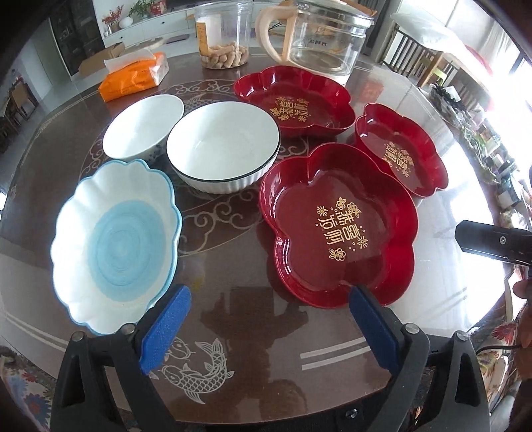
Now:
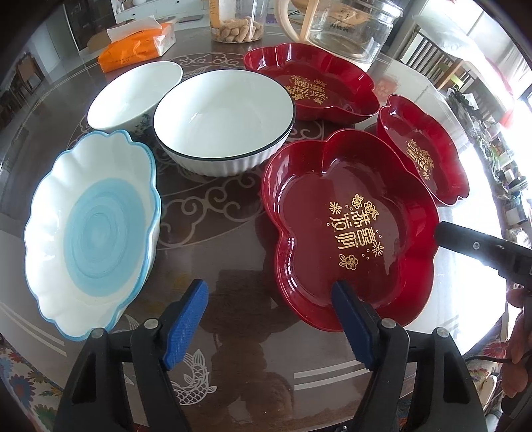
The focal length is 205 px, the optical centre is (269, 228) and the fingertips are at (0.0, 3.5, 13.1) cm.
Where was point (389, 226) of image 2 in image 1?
[371, 222]
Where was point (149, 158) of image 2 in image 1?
[167, 183]
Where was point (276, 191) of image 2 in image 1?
[271, 202]
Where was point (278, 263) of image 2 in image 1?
[277, 260]
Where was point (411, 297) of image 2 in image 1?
[395, 280]
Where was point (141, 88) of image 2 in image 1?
[147, 119]
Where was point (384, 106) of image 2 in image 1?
[361, 116]
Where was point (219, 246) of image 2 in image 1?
[228, 250]
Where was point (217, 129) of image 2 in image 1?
[218, 154]
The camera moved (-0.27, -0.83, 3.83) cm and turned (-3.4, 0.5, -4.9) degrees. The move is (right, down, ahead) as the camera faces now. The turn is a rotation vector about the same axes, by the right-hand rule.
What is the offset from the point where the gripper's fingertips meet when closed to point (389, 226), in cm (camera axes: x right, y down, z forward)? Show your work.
Same point in image 1: (371, 222)
Lens distortion: too large to triangulate
Depth by eye ≈ 18.4 cm
Right of the camera ≈ 12.3 cm
Down from the camera ≈ -0.2 cm
From the fingertips = (right, down, depth) − fingertips = (12.3, -0.2, 18.4) − (0.0, 3.5, 13.1) = (12.3, -3.7, 5.3) cm
Would the fingertips close on that exact spot? no
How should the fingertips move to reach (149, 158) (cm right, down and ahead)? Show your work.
Same point in image 1: (167, 183)
Lens distortion: too large to triangulate
Depth by eye ≈ 12.1 cm
Right of the camera ≈ -8.5 cm
Down from the camera ≈ -5.0 cm
From the fingertips = (right, down, depth) − fingertips = (-8.5, -5.0, 12.1) − (0.0, 3.5, 13.1) = (-8.5, -8.5, -1.0) cm
Would the fingertips close on that exact spot? no
